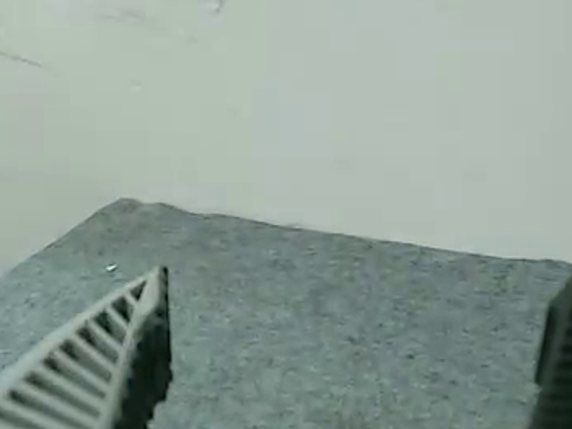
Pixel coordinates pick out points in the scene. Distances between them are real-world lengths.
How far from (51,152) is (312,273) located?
0.30 meters

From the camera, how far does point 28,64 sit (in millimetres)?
636

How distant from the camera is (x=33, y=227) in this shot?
727mm

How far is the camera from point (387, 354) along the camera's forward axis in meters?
0.43

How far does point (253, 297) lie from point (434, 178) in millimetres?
149

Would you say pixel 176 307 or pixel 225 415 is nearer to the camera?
pixel 225 415

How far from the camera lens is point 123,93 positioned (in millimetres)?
603

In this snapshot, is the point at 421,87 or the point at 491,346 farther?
the point at 421,87

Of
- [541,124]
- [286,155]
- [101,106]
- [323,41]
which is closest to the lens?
[541,124]

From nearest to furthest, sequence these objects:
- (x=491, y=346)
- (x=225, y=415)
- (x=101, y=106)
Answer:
1. (x=225, y=415)
2. (x=491, y=346)
3. (x=101, y=106)

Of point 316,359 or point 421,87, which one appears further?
point 421,87

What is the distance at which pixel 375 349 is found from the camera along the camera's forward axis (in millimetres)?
435

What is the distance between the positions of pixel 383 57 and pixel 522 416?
23.8 cm

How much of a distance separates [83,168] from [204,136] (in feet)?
0.47

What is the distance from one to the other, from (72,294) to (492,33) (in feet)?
1.08

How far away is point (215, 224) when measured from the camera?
0.59 metres

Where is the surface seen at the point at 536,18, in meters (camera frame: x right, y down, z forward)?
(0.149, -0.116, 0.439)

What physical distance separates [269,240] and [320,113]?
0.11 m

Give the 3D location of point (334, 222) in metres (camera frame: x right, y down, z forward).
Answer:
(0.037, 0.006, 0.564)

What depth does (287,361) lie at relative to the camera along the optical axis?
1.415 feet

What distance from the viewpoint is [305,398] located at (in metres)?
0.40

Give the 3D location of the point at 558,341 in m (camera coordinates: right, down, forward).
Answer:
(0.037, 0.017, 0.105)

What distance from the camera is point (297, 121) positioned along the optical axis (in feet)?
1.78
